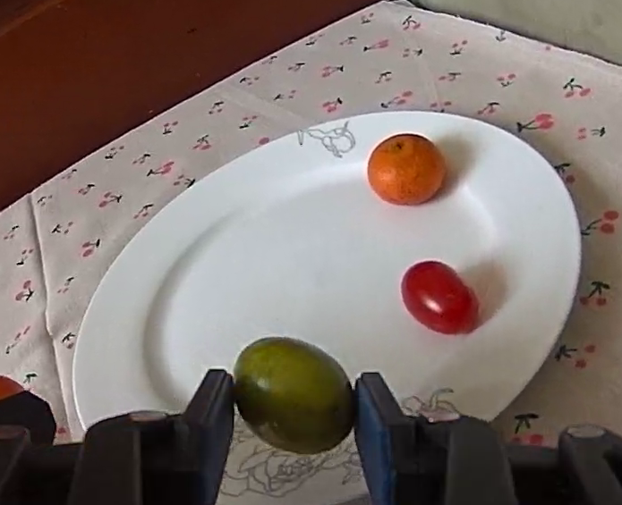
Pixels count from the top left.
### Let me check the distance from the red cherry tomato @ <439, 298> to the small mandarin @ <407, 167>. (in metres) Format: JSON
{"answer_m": 0.068}

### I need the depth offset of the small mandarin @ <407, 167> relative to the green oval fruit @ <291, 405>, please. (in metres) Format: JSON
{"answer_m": 0.123}

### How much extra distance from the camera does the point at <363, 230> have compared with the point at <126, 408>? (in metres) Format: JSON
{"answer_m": 0.039}

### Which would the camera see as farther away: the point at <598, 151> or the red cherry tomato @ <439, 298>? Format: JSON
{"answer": "point at <598, 151>"}

